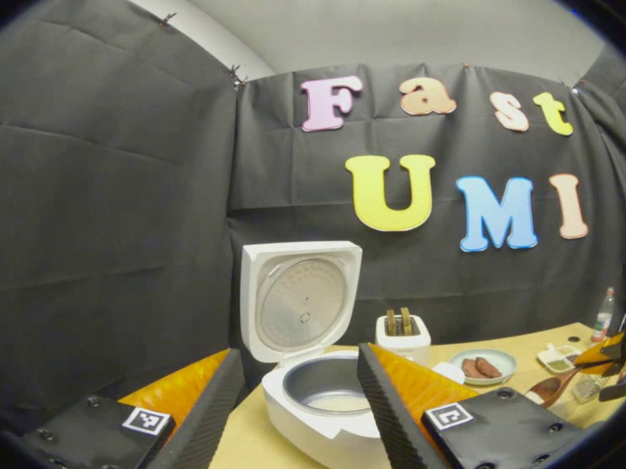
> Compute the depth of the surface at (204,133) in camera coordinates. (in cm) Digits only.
99.7
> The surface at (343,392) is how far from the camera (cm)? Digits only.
52.2
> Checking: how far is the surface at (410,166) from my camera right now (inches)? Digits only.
37.7
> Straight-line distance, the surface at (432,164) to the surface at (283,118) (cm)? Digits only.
71.2
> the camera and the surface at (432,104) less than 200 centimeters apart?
yes
